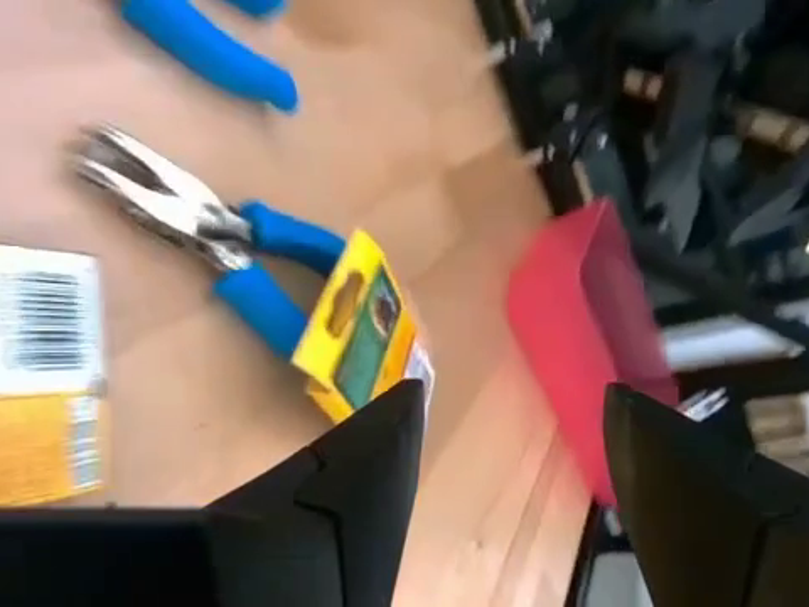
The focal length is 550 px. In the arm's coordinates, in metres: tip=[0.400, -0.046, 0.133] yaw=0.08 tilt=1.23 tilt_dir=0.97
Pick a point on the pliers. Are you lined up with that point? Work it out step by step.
Pliers: pixel (160, 194)
Spot straight below the gripper: (112, 468)
Gap right in the picture ≈ -0.017 m, ignoring height (the point only appears right of the landing spot because of the viewpoint)
Gap up in the picture ≈ 0.091 m
Picture right, in the arm's axes = (cos(yaw), sin(yaw)) = (cos(0.08), sin(0.08)) = (0.997, 0.080)
Picture up, in the arm's axes = (-sin(yaw), cos(yaw)) = (-0.080, 0.997)
Move = gap right × picture right + gap up × picture up = -0.017 × (0.997, 0.080) + 0.091 × (-0.080, 0.997) = (-0.024, 0.089) m
Target = tip + move = (0.400, -0.046) + (-0.024, 0.089) = (0.376, 0.043) m
Length of the move = √((-0.024)² + 0.089²) = 0.092 m
Lined up (within 0.02 m)? 0.092 ≥ 0.02, so no
